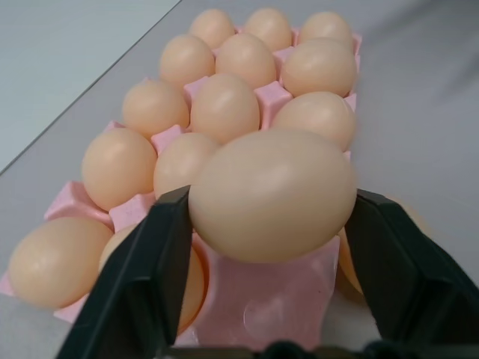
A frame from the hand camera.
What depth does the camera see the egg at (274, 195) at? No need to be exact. That's 7 cm.
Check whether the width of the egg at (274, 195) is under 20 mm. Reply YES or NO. NO.
